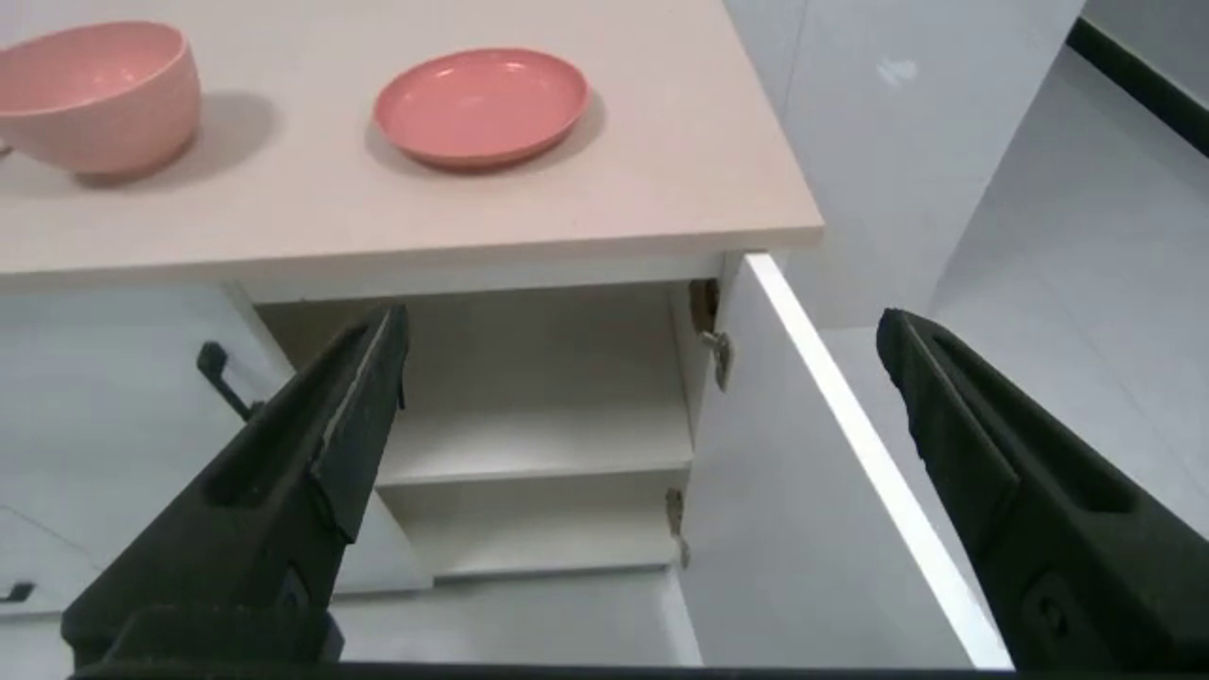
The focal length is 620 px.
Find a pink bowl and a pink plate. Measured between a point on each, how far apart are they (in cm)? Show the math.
Pink bowl: pixel (99, 76), depth ≈ 49.3 cm
Pink plate: pixel (484, 104), depth ≈ 54.7 cm
Gap in the image plane ≈ 29.9 cm
Depth gap = 54.7 - 49.3 = 5.4 cm
Total distance = √(gap in the image plane² + depth gap²) = √(29.9² + 5.4²) = 30.4 cm
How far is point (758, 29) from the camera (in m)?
0.90
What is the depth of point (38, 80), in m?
0.47
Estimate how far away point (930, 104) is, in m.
1.02
